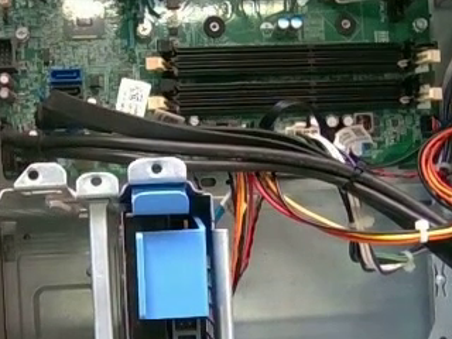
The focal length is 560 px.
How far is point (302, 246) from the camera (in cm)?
33.1
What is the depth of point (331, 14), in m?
0.313
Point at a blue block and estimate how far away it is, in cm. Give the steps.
Location: (171, 257)
Endpoints: (170, 230), (174, 318)
Apparent size = sqrt((174 - 170)^2 + (318 - 230)^2) = 88 px
Real size ≈ 2.6 cm
Distance = focal length * real size / apparent size = 560 * 2.6 / 88 = 16.5 cm
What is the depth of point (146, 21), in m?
0.305
